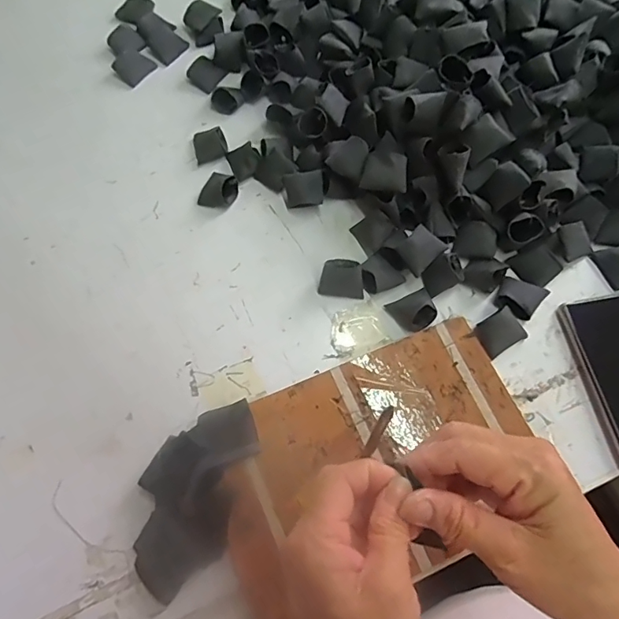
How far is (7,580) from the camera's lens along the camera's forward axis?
389 millimetres

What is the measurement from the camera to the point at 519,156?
1.588 feet

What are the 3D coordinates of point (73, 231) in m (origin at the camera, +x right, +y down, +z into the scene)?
(-0.253, -0.084, 0.514)

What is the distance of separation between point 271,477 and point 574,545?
0.246 meters

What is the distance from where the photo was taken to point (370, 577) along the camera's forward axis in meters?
0.212

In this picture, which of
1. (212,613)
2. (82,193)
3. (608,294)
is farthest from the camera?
(82,193)

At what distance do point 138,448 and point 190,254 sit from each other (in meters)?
0.199

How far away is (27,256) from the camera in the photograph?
502 millimetres

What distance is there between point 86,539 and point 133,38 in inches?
22.98

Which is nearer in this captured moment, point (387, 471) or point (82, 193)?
point (387, 471)

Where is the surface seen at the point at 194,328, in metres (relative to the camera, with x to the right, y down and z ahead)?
(-0.113, 0.019, 0.471)

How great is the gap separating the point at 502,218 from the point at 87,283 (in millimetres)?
434

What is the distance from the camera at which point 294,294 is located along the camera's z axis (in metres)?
0.484

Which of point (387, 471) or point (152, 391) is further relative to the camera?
point (152, 391)

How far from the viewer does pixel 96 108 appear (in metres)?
0.580

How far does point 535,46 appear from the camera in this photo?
0.523 m

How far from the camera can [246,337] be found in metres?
0.466

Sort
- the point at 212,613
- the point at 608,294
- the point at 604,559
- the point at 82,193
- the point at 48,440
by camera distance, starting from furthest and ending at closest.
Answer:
the point at 82,193 > the point at 608,294 > the point at 48,440 > the point at 212,613 > the point at 604,559

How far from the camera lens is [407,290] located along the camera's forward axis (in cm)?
48.3

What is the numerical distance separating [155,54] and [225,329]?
389 millimetres

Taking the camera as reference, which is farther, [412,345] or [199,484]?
[412,345]

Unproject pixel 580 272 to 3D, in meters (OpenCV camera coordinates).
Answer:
(0.280, -0.038, 0.495)

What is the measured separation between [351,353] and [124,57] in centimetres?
47.6
